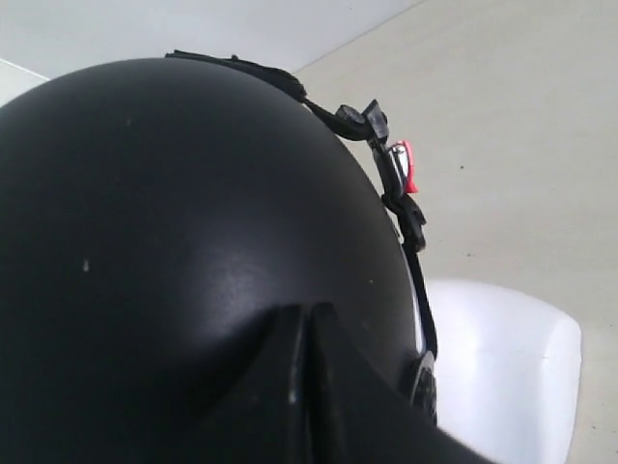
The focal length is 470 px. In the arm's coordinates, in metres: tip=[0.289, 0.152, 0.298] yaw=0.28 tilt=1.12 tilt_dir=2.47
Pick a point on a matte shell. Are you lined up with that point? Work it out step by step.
Matte shell: pixel (175, 193)
Going straight down, the gripper lands at: (305, 339)
Error right in the image ≈ 0.002 m
Error up in the image ≈ 0.026 m
Image right, in the arm's axes = (cos(yaw), sin(yaw)) = (cos(0.28), sin(0.28)) = (0.961, 0.276)
Image up, in the arm's axes = (-sin(yaw), cos(yaw)) = (-0.276, 0.961)
Move = error right · image right + error up · image up = 0.002 · (0.961, 0.276) + 0.026 · (-0.276, 0.961) = (-0.005, 0.026) m
Target = tip + move = (0.289, 0.152) + (-0.005, 0.026) = (0.284, 0.178) m
Length of the move = √((-0.005)² + 0.026²) = 0.026 m
Lined up (within 0.02 m)? 0.026 ≥ 0.02, so no
